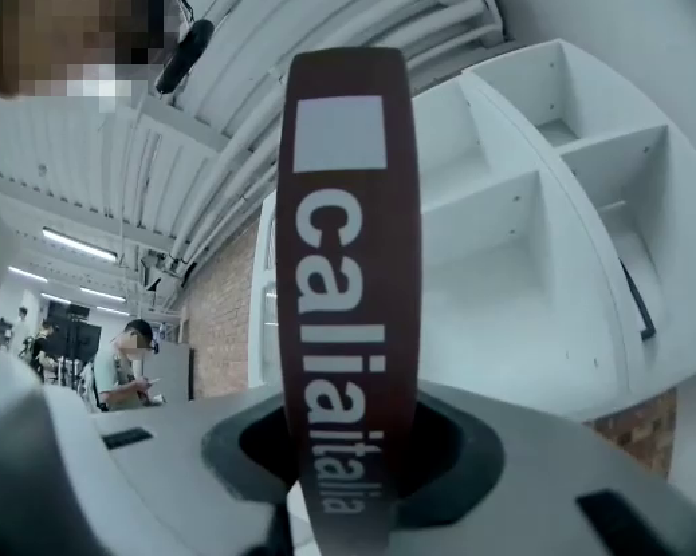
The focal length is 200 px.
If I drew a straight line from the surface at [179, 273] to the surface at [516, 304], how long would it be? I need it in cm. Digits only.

328.2

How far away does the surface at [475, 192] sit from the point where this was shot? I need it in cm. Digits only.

25.8

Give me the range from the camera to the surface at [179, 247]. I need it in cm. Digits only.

177.4

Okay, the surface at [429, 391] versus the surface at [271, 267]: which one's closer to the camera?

surface at [429, 391]

